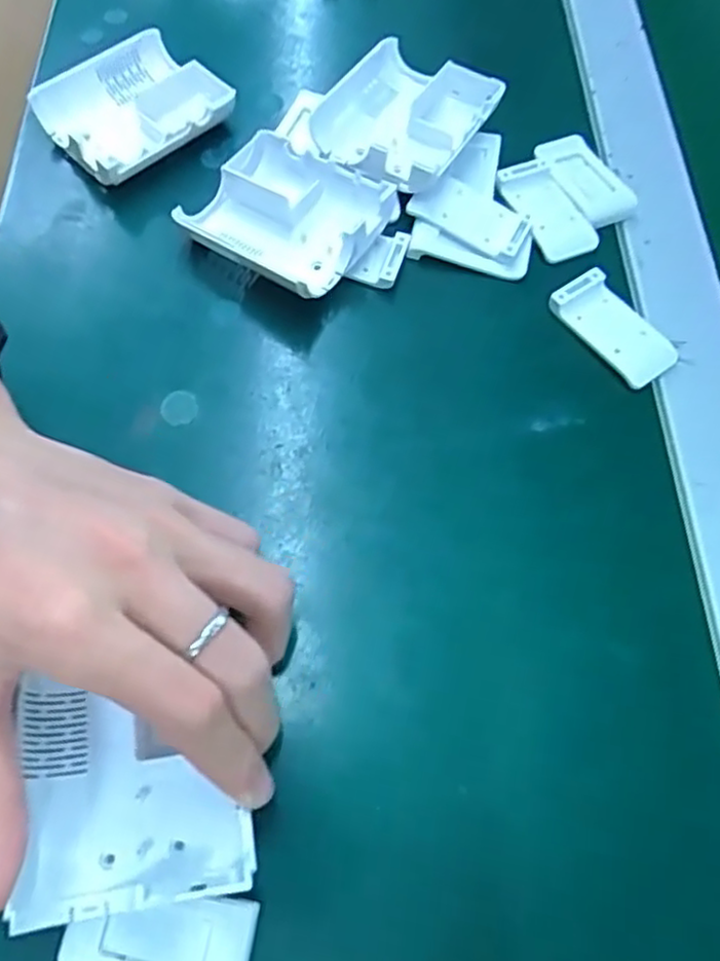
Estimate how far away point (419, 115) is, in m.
0.336
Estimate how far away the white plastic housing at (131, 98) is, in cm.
35.2
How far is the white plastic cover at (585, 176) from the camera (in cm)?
34.6
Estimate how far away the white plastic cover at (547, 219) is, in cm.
34.0
